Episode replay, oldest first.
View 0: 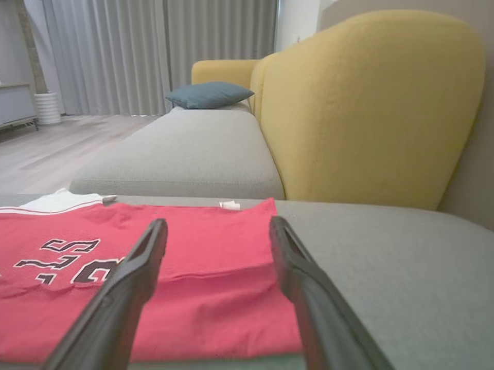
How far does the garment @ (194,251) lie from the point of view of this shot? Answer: 274 mm
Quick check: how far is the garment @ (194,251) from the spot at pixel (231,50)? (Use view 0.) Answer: 3660 mm
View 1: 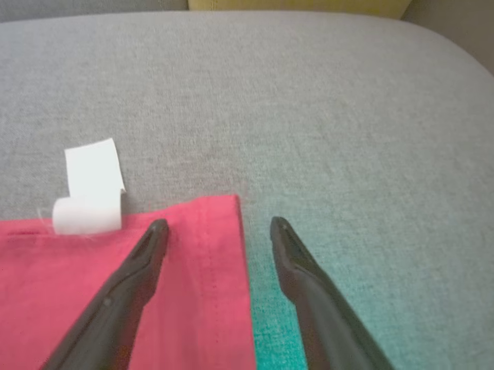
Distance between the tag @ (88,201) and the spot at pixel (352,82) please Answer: 189 mm
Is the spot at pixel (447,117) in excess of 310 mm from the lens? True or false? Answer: False
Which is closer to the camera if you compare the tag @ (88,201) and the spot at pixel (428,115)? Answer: The tag @ (88,201)
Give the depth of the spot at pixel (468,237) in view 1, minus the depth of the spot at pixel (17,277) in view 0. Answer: -77 mm
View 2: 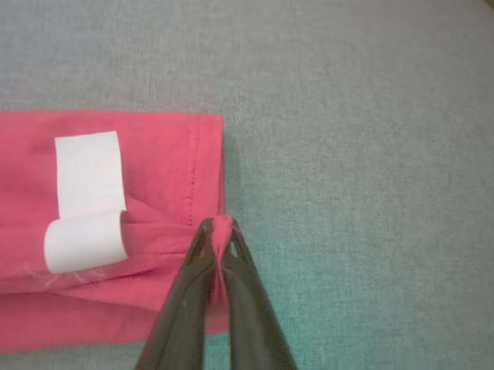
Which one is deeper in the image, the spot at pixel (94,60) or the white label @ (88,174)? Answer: The spot at pixel (94,60)
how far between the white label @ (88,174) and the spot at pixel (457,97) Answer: 243 mm
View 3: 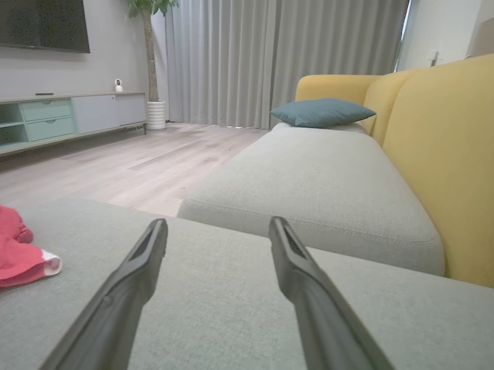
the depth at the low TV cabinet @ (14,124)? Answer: 1649 mm
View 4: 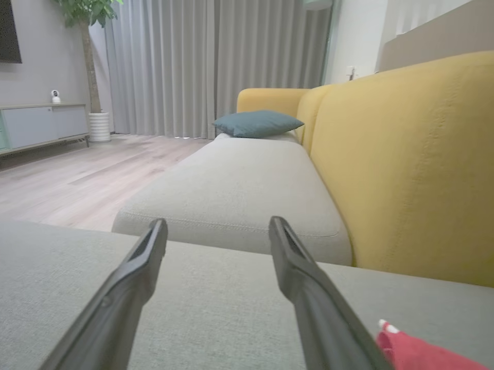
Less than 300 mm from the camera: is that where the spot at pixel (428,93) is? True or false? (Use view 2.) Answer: True
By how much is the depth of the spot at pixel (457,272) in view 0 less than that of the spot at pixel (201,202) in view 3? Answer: 292 mm
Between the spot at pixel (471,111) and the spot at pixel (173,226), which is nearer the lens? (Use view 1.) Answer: The spot at pixel (173,226)
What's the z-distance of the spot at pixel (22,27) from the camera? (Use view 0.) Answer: 2601 mm
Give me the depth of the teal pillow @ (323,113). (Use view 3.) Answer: 1563 mm
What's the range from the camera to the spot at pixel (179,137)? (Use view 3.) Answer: 2998 mm
